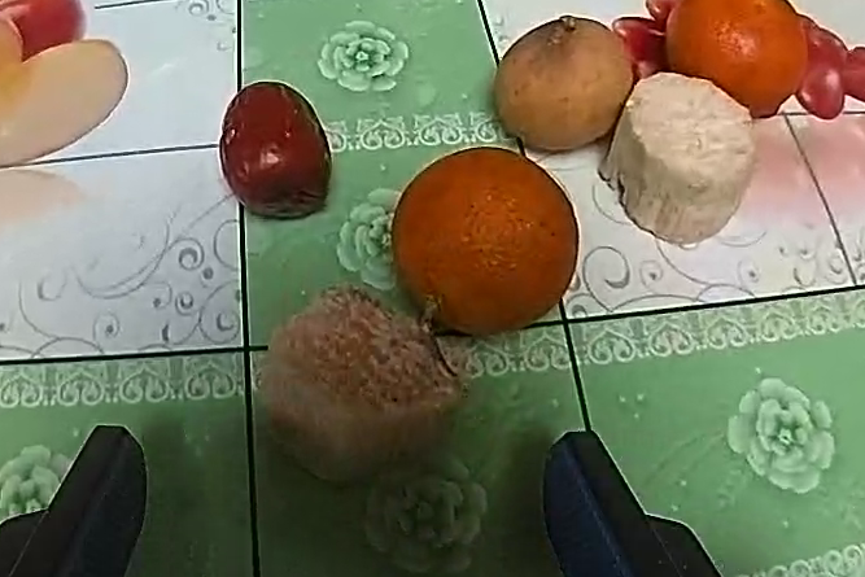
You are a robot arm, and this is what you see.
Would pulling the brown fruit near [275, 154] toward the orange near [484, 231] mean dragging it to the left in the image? No
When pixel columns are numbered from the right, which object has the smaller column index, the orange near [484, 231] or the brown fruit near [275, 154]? The orange
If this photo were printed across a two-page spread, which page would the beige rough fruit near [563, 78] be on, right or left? Right
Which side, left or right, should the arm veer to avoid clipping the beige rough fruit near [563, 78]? Left
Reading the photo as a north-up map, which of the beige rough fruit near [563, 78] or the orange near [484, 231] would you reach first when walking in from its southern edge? The orange
